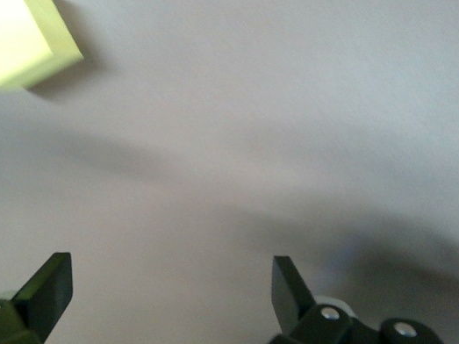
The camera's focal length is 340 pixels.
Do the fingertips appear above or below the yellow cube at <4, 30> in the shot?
below
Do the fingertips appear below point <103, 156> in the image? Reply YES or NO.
YES
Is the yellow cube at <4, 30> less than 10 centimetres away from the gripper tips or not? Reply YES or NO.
NO
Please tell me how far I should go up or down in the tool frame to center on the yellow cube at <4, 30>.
up: 13.4 centimetres
